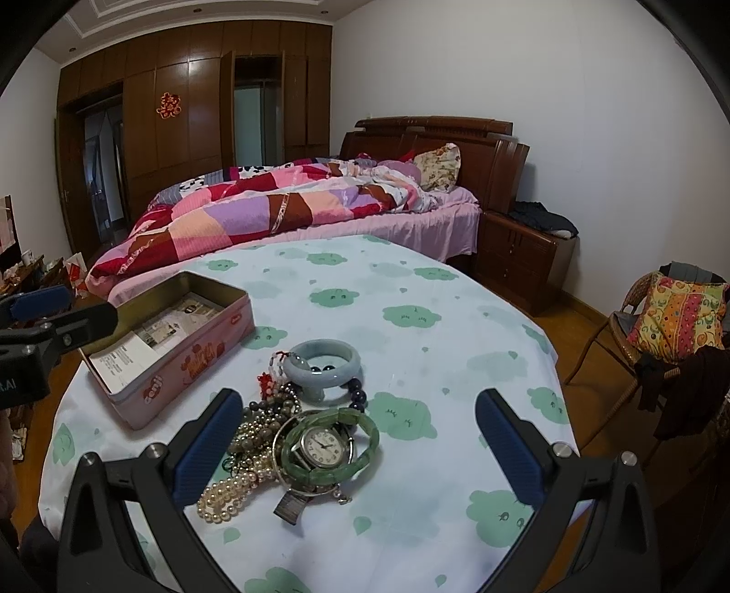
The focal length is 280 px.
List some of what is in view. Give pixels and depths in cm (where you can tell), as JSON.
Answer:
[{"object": "pale jade bangle", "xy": [324, 358]}, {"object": "open pink tin", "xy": [182, 360], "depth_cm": 23.1}, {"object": "round table", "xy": [410, 283], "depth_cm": 41.3}, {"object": "green bangle", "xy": [365, 449]}, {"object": "pearl strand", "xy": [227, 494]}, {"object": "nightstand", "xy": [520, 255], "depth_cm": 135.9}]

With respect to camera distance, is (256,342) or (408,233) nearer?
(256,342)

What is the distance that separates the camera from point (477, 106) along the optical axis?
1526mm

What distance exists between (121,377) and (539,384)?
0.455 meters

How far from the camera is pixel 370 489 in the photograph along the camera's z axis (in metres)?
0.169

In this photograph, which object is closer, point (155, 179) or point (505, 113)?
point (505, 113)

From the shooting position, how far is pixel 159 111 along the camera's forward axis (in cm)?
192.0

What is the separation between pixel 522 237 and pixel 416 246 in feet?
2.068

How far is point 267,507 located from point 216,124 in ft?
11.987

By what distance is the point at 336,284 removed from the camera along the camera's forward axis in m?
0.414

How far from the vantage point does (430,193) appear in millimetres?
1585

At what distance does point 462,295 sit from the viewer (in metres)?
0.378

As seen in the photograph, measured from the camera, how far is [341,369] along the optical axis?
24.1 centimetres

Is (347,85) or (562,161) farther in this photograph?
(347,85)

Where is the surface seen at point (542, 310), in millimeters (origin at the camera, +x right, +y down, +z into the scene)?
(1139, -3, 1444)

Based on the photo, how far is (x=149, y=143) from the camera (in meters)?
2.068

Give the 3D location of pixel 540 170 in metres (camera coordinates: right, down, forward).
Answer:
(1.204, -0.923, 1.364)

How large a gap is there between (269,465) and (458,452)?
144 millimetres
